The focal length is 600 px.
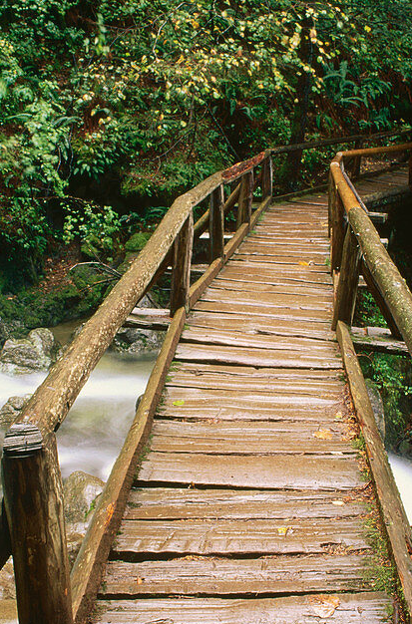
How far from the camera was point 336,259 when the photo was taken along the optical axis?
6.97 m

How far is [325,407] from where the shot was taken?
4.26 m

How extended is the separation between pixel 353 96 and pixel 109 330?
13464 millimetres

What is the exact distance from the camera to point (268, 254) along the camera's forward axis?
8.46m

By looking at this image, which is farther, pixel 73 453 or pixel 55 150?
pixel 55 150

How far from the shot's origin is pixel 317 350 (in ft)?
17.3

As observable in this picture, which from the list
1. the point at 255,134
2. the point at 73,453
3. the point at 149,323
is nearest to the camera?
the point at 149,323

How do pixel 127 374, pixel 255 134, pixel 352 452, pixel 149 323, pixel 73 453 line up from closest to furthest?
pixel 352 452, pixel 149 323, pixel 73 453, pixel 127 374, pixel 255 134

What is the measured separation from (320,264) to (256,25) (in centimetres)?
442

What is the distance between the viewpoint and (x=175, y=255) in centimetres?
542

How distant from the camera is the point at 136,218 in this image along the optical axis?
12.0 meters

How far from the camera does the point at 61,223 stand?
11.9 metres

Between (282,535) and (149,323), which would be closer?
(282,535)

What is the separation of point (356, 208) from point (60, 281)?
7.68 metres

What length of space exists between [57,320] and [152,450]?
7.87 metres

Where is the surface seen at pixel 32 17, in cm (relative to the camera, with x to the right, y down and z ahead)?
(-314, -536, 1164)

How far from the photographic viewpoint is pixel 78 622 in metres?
2.27

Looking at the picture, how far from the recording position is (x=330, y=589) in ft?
8.22

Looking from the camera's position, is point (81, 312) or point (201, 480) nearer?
point (201, 480)

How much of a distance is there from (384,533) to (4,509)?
1821 millimetres

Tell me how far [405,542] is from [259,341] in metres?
2.91

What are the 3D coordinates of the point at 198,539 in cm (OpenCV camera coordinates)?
(-4, 111, 288)

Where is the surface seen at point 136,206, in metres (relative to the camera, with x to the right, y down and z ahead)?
(-1.34, -2.03, 12.05)
